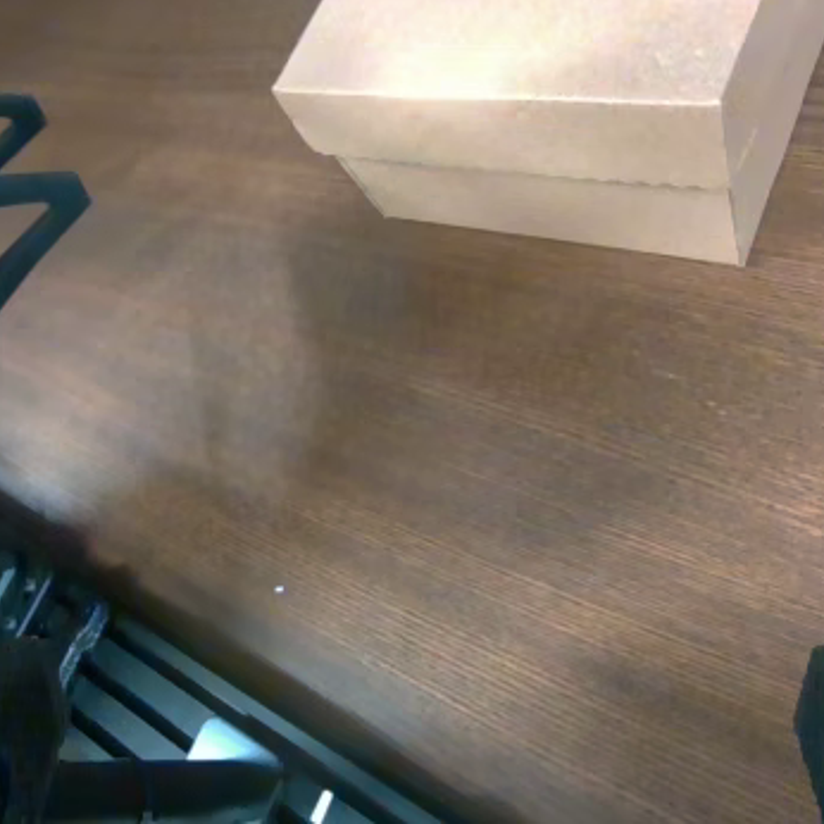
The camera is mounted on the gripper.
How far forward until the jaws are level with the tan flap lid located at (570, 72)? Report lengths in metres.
~0.220 metres.
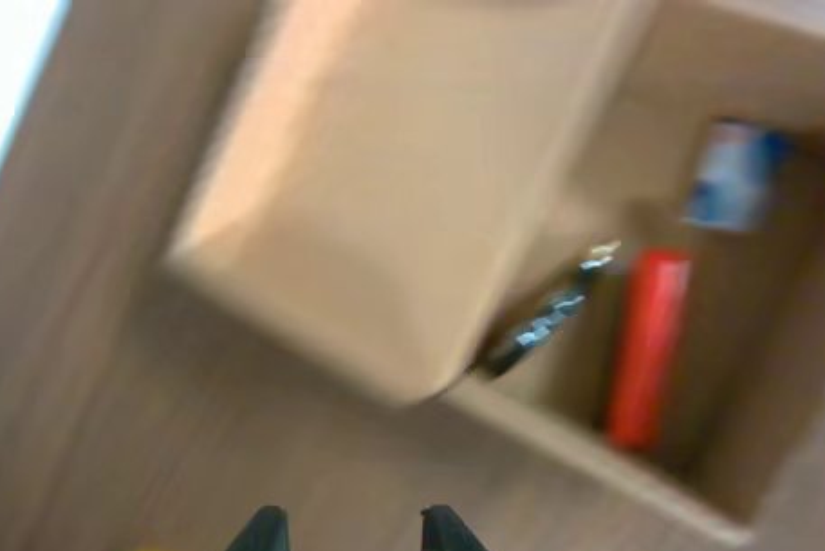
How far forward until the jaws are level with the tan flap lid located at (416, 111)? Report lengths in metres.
~0.221 metres.
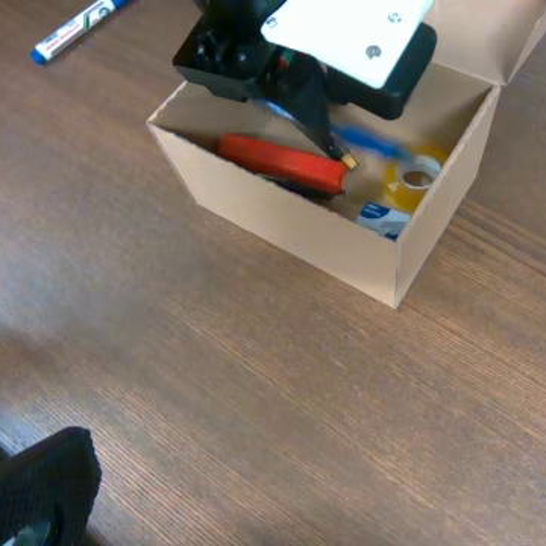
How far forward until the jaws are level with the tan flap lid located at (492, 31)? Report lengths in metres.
~0.313 metres.
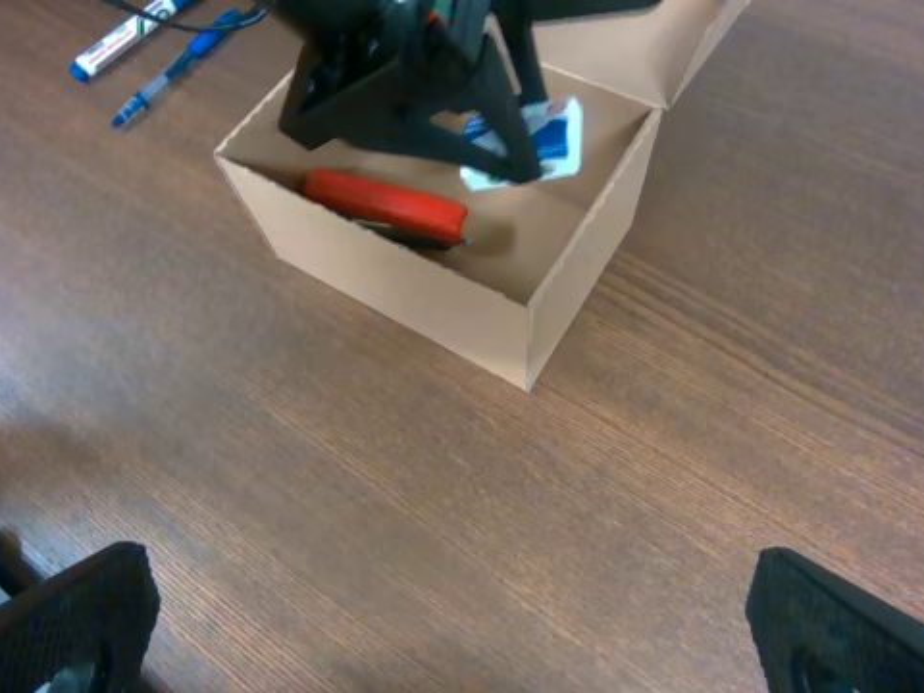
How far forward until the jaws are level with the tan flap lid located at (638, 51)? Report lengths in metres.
~0.299 metres.
